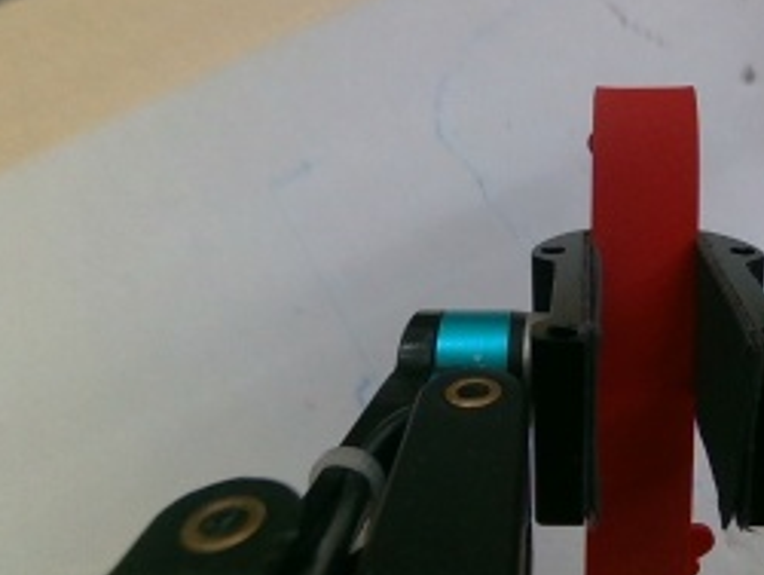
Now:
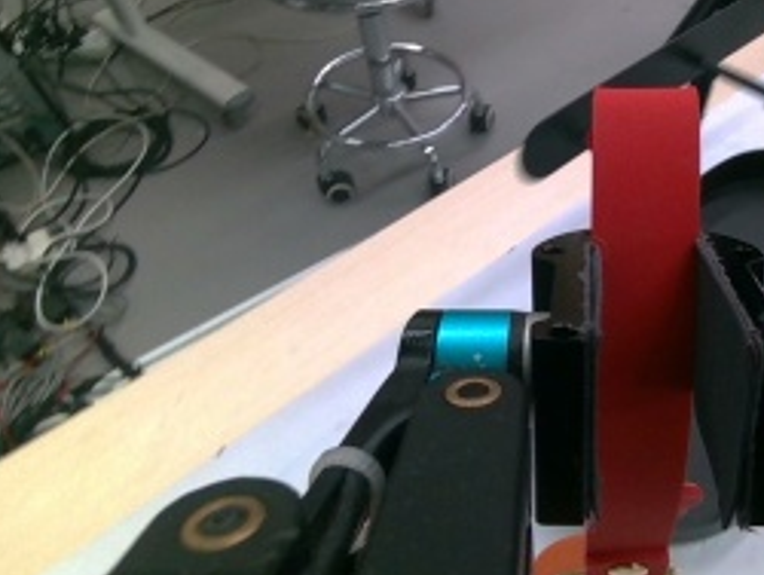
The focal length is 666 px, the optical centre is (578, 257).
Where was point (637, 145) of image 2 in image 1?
moved
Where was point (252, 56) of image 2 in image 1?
out of view
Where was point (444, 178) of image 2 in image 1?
out of view
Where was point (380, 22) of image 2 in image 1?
out of view
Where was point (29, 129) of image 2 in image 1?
out of view
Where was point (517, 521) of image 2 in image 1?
on the gripper
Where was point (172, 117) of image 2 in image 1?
out of view
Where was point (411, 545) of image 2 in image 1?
on the gripper
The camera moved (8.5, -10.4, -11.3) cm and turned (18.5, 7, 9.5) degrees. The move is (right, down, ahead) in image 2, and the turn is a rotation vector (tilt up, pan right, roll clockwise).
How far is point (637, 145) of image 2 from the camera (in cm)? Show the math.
Match in image 1: it moved, so can't triangulate
Depth ≈ 9.1 cm
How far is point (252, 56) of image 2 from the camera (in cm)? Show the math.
Match in image 1: out of view, so can't triangulate
Depth ≈ 160.0 cm
